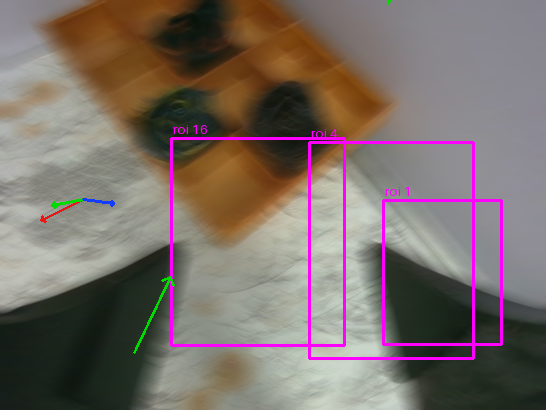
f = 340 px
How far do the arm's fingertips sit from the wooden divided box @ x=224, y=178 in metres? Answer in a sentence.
The wooden divided box @ x=224, y=178 is 0.259m away.
